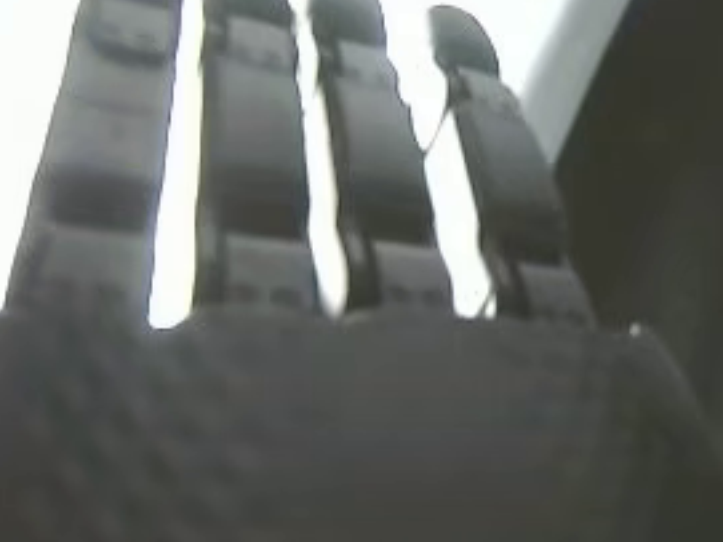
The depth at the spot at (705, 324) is 85.9 cm.
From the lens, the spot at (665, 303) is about 86.5 cm away.
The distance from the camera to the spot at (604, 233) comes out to 86.6 cm.
